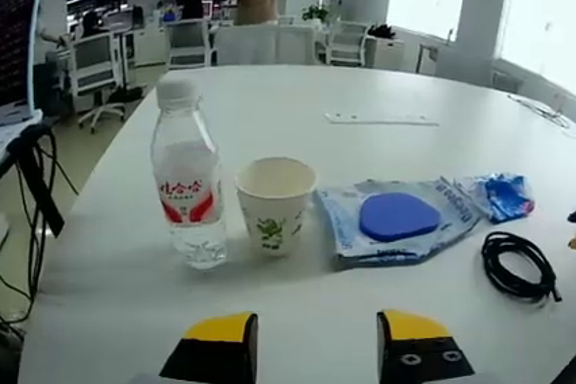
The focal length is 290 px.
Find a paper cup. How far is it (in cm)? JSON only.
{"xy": [275, 203], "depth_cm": 23.3}
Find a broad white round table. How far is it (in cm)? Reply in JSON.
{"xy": [323, 314], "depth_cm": 23.2}
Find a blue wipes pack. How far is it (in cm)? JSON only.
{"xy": [498, 194], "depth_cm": 39.0}
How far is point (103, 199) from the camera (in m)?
0.314
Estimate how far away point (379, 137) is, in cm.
55.0
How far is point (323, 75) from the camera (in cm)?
95.4
